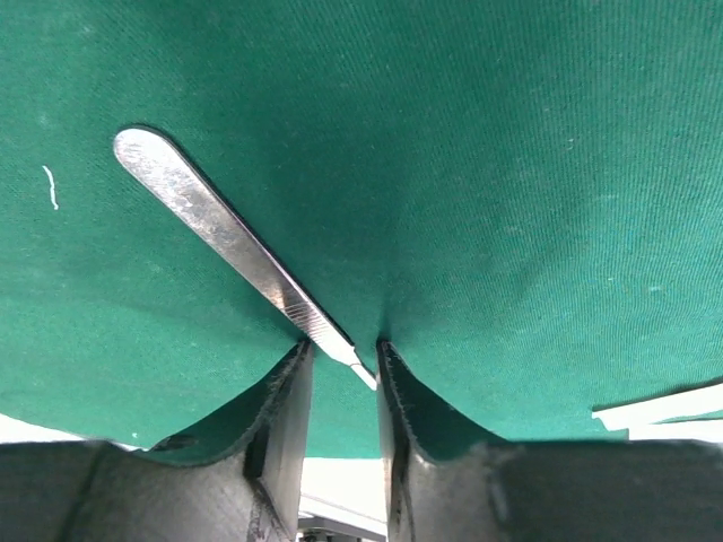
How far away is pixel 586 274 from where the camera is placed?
111mm

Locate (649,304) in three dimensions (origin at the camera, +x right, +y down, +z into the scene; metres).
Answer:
(0.078, 0.008, 0.121)

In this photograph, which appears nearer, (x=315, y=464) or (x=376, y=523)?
(x=315, y=464)

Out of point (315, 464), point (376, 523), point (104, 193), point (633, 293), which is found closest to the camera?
point (104, 193)

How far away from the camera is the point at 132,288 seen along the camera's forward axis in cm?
11.5

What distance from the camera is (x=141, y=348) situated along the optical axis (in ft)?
0.468

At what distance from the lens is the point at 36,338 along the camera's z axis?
138 mm

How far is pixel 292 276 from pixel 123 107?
0.171 ft

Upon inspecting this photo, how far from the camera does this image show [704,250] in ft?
0.336

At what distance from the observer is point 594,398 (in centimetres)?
17.7

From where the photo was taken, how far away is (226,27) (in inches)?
2.47

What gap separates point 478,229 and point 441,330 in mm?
45

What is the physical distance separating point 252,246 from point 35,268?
0.057 m

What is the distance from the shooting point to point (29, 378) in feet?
0.542

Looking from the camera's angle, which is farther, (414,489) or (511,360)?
(511,360)

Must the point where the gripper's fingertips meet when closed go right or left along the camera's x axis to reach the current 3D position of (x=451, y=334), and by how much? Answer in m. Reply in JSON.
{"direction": "right", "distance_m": 0.034}

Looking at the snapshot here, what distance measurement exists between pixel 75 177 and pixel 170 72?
34mm

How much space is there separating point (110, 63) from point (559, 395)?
0.178m

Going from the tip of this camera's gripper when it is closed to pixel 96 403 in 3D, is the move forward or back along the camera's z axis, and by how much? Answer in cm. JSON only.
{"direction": "forward", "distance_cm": 3.7}

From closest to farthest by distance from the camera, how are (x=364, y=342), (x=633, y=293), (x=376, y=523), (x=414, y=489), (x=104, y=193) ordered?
(x=414, y=489), (x=104, y=193), (x=633, y=293), (x=364, y=342), (x=376, y=523)

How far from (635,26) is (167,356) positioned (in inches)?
5.90

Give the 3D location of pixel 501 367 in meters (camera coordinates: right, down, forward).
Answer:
(0.046, 0.032, 0.154)

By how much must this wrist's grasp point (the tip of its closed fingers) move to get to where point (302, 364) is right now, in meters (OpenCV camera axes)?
(-0.010, 0.001, -0.025)

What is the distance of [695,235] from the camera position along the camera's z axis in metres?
0.098

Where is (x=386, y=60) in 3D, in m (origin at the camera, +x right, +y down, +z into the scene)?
(0.003, -0.033, 0.067)

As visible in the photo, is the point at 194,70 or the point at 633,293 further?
the point at 633,293

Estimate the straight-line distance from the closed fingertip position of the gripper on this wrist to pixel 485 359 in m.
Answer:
0.048
